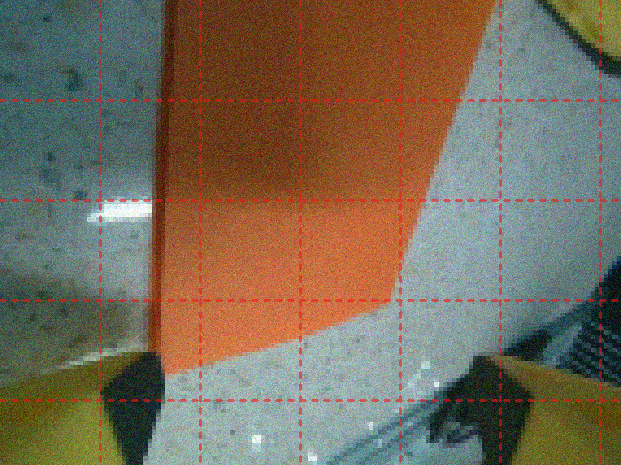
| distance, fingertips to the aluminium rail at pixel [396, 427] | 22.1 centimetres. |
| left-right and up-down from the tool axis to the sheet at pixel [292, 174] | Left: 0.7 centimetres; up: 4.1 centimetres. |
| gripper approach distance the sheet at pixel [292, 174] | 2.9 centimetres. |
